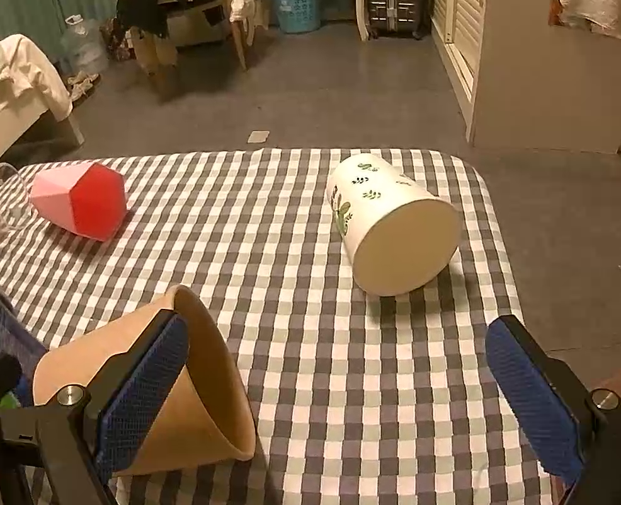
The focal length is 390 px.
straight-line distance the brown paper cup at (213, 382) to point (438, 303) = 5.7 inches
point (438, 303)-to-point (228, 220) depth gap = 2.9 inches
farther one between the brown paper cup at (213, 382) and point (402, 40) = point (402, 40)
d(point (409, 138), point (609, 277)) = 31.8 inches
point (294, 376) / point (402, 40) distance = 87.6 inches
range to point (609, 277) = 31.5 inches
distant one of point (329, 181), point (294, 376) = point (329, 181)
